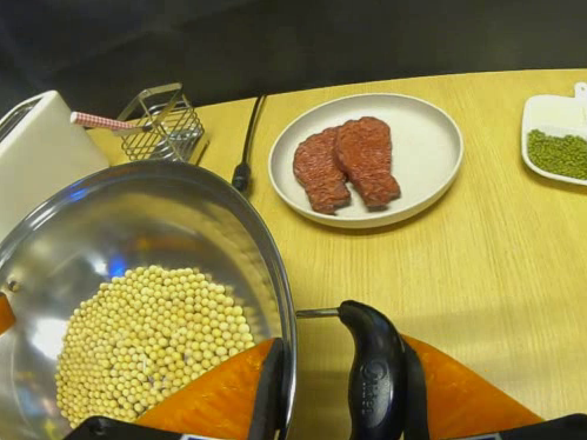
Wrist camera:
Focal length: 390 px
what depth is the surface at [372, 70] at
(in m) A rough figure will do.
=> 0.52 m or so.
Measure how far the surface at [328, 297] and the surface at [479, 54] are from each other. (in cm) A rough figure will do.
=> My estimate is 45 cm.
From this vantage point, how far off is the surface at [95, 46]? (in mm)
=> About 523 mm.
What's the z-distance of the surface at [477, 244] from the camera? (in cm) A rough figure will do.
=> Roughly 30 cm from the viewpoint.
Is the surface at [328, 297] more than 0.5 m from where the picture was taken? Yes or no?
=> no
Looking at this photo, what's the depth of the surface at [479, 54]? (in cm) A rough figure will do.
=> The depth is 46 cm.
